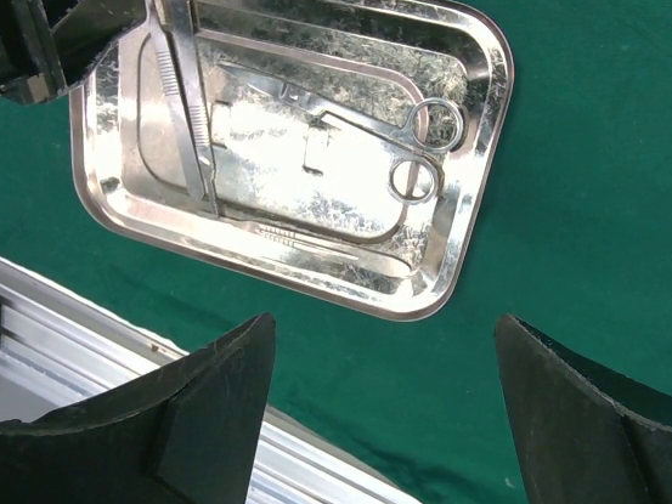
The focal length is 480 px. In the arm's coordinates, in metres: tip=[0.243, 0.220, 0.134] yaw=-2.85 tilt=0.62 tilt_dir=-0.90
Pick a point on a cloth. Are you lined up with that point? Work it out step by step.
Cloth: at (620, 233)
Where the gripper would land if lowered straight down: (443, 238)
Offset right in the image ≈ 0.088 m
Offset up in the image ≈ 0.007 m
Image right, in the arm's axes = (cos(yaw), sin(yaw)) = (cos(-2.85), sin(-2.85)) = (-0.958, -0.287)
Image up, in the arm's axes = (-sin(yaw), cos(yaw)) = (0.287, -0.958)
Move = offset right * image right + offset up * image up = 0.088 * (-0.958, -0.287) + 0.007 * (0.287, -0.958) = (-0.082, -0.032) m
Target = tip + move = (0.243, 0.220) + (-0.082, -0.032) = (0.161, 0.188) m
Distance to move = sqrt((-0.082)^2 + (-0.032)^2) = 0.088 m
Lined up (within 0.02 m)? 0.088 >= 0.02, so no
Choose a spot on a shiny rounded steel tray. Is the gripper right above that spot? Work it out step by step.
Shiny rounded steel tray: at (310, 221)
Where the gripper would land if lowered straight down: (443, 238)
Offset right in the image ≈ -0.078 m
Offset up in the image ≈ 0.005 m
Image right, in the arm's axes = (cos(yaw), sin(yaw)) = (cos(-2.85), sin(-2.85)) = (-0.958, -0.287)
Image up, in the arm's axes = (-sin(yaw), cos(yaw)) = (0.287, -0.958)
Move = offset right * image right + offset up * image up = -0.078 * (-0.958, -0.287) + 0.005 * (0.287, -0.958) = (0.076, 0.018) m
Target = tip + move = (0.243, 0.220) + (0.076, 0.018) = (0.319, 0.238) m
Distance to move = sqrt(0.076^2 + 0.018^2) = 0.078 m
Lined up (within 0.02 m)? 0.078 >= 0.02, so no
